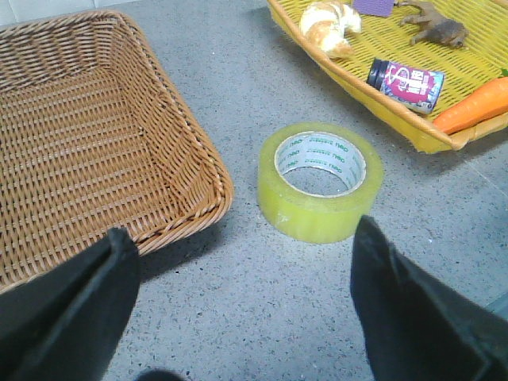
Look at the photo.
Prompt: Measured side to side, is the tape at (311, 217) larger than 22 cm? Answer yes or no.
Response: no

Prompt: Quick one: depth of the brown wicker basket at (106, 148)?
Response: 39.7 cm

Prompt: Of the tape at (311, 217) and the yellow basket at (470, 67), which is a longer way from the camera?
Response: the yellow basket

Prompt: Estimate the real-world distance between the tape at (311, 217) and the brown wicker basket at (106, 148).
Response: 22.0 cm

